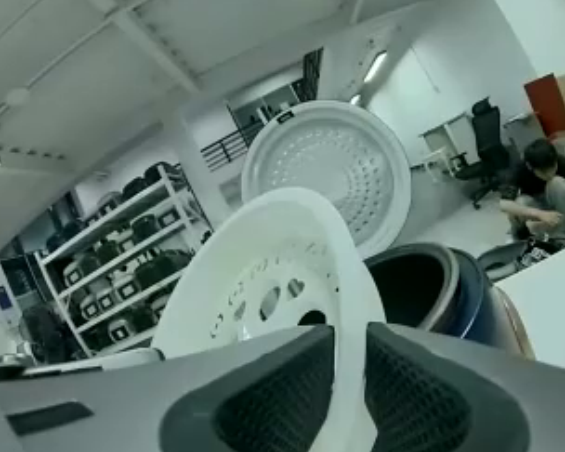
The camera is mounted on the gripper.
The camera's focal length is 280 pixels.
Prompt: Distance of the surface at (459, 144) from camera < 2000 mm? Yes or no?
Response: no

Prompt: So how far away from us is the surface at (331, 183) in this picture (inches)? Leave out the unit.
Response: 16.6

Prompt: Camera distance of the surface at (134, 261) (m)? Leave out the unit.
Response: 3.289

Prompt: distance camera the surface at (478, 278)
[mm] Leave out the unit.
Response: 213

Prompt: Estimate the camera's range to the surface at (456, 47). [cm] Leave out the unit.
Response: 263.2

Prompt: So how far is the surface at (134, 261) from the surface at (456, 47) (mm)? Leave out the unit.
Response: 4737

